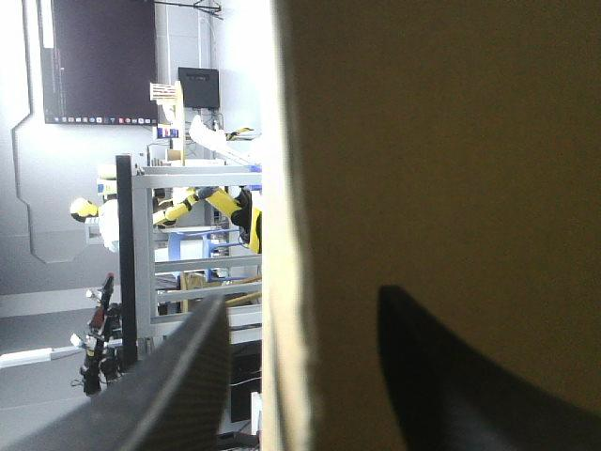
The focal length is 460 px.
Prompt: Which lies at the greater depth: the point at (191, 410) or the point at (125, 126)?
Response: My answer is the point at (125, 126).

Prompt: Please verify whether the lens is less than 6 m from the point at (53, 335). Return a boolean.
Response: true

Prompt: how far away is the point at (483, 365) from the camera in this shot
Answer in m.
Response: 0.08 m from the camera.

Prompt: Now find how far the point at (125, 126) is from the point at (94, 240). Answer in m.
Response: Approximately 3.15 m.

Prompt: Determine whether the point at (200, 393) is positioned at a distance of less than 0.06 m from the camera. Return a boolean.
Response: false

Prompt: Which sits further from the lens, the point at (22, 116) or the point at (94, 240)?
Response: Farther: the point at (22, 116)

